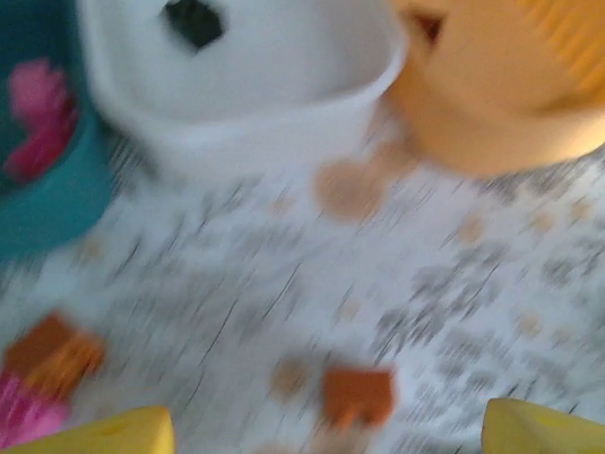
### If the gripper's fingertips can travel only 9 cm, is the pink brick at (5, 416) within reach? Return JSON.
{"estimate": false}

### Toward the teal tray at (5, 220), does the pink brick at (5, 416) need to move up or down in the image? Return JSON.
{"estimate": "up"}

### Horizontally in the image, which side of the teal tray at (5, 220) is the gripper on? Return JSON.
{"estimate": "right"}

